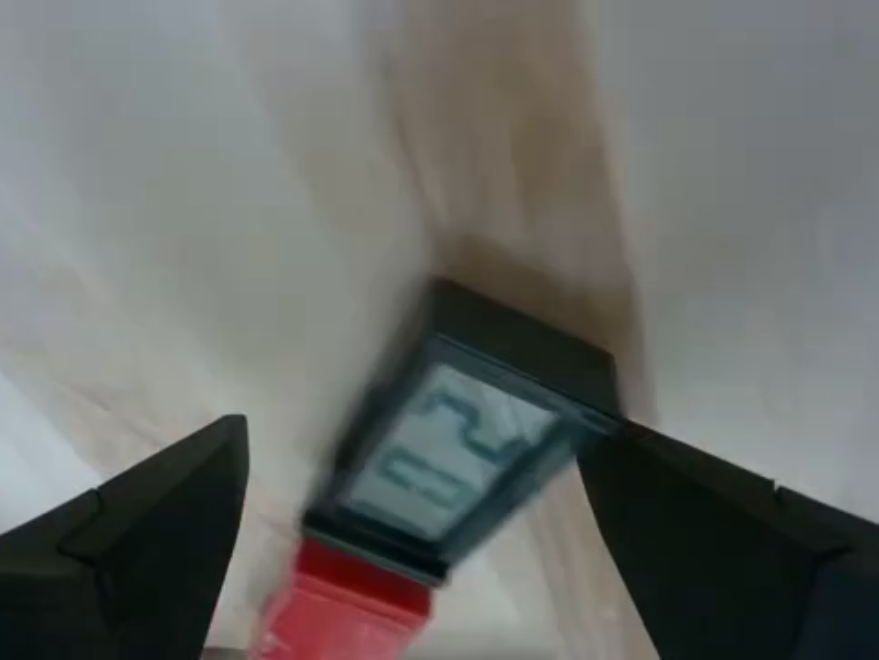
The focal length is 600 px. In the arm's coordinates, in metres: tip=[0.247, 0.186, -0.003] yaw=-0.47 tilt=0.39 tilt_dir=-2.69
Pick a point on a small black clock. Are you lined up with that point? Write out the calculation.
Small black clock: pixel (488, 404)
Where the gripper would land: (423, 440)
Gap right in the image ≈ 0.010 m
Gap up in the image ≈ 0.014 m
Image right, in the arm's axes = (cos(yaw), sin(yaw)) = (cos(-0.47), sin(-0.47)) = (0.892, -0.453)
Image up, in the arm's axes = (-sin(yaw), cos(yaw)) = (0.453, 0.892)
Move = gap right · image right + gap up · image up = 0.010 · (0.892, -0.453) + 0.014 · (0.453, 0.892) = (0.015, 0.008) m
Goal = tip + move = (0.247, 0.186) + (0.015, 0.008) = (0.262, 0.194) m
Distance to move = √(0.015² + 0.008²) = 0.017 m
Lined up (within 0.02 m)? 0.017 < 0.02, so yes
